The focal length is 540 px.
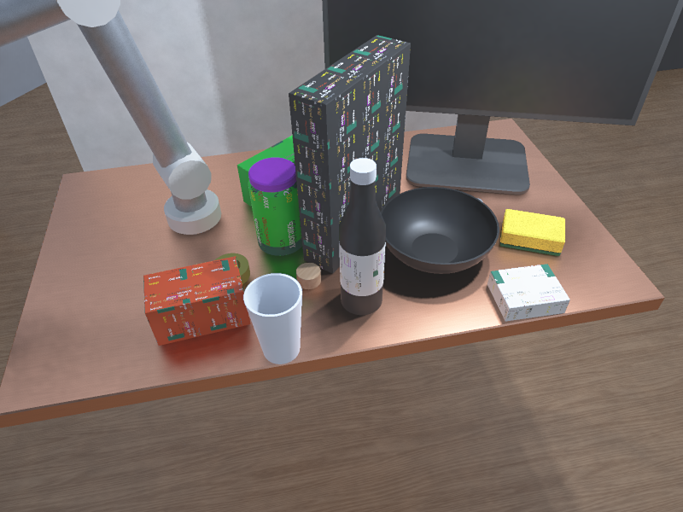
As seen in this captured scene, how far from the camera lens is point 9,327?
1.684 m

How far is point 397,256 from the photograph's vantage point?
2.572ft

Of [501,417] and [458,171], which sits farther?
[501,417]

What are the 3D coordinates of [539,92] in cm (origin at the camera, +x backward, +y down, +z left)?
(-89.7, -27.2, -32.9)

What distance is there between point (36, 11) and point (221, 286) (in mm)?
385

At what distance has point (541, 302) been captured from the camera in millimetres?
731

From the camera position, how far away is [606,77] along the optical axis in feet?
2.829

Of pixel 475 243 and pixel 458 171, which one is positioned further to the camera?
pixel 458 171

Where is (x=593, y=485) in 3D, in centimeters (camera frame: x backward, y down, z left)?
(-129.8, 55.1, -60.7)

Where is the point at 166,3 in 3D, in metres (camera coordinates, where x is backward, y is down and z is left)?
(-0.988, -0.462, 0.321)

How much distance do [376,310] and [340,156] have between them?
0.221 m

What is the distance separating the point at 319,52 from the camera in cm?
110.7

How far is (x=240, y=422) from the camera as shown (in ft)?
4.702

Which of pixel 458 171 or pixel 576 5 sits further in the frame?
pixel 458 171

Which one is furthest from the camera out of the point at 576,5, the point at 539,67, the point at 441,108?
the point at 441,108

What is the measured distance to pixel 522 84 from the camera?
892 millimetres

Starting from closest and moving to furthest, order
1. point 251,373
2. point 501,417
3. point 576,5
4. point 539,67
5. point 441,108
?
point 251,373
point 576,5
point 539,67
point 441,108
point 501,417

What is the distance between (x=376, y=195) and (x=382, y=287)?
170mm

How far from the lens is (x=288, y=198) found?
2.534 feet

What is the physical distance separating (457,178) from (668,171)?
1.700 metres

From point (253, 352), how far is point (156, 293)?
14.7 centimetres

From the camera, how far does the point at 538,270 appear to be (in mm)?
774

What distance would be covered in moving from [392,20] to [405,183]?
275 millimetres
